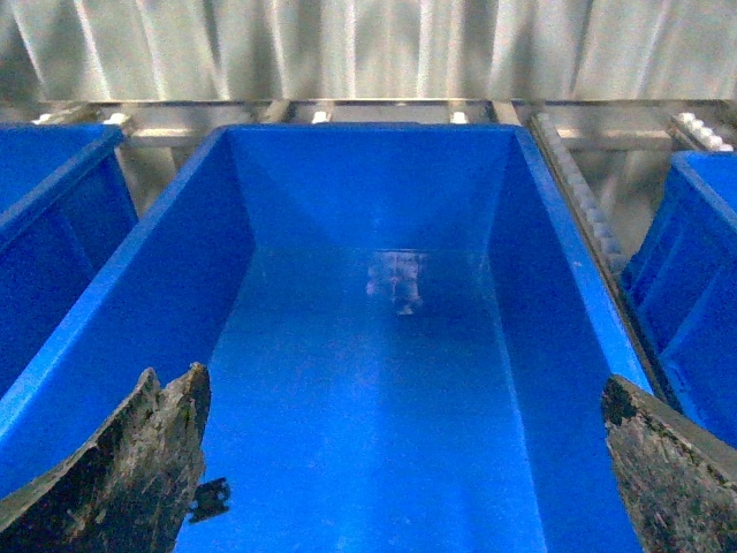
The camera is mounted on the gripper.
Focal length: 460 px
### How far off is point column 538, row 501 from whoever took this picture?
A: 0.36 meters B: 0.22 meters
A: 0.36 meters

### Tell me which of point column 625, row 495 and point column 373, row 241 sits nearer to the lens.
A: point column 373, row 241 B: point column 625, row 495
B: point column 625, row 495

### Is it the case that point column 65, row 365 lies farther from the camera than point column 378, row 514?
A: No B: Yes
A: No

